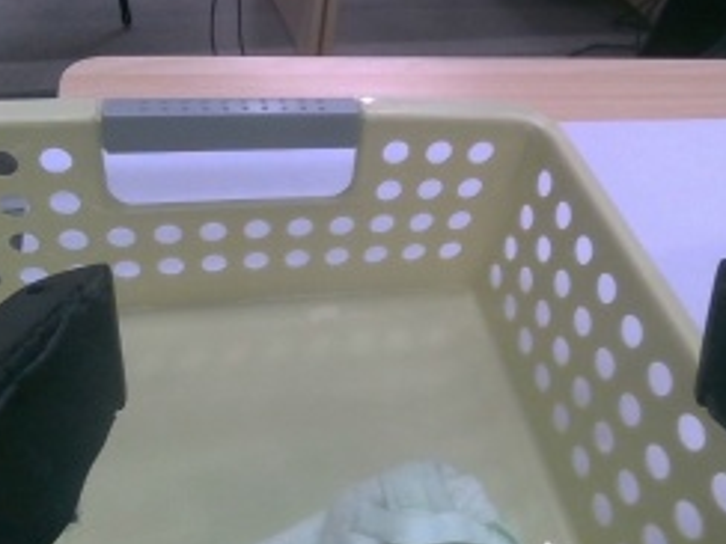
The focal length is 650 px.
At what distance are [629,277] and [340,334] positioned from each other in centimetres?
10.6

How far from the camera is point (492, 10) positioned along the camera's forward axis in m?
1.903

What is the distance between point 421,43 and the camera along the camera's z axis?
5.623ft

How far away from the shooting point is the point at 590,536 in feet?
0.650

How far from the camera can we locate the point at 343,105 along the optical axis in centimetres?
20.2

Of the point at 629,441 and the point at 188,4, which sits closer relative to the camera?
the point at 629,441

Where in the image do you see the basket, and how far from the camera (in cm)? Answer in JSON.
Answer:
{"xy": [590, 295], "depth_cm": 19.3}

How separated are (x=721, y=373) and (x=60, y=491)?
8.3 centimetres

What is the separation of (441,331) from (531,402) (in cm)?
4.3

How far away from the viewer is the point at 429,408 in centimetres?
22.8

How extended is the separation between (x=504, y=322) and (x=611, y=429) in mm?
65

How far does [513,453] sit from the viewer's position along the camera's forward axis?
223 mm

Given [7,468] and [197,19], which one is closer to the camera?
[7,468]

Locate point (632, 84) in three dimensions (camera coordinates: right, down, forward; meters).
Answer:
(0.188, -0.131, 0.451)

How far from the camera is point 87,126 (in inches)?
7.17

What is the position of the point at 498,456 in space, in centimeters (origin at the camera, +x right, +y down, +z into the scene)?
(4.6, 6.2, 22.1)

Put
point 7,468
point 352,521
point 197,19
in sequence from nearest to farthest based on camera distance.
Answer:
point 7,468
point 352,521
point 197,19

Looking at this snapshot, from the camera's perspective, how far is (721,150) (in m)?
0.375
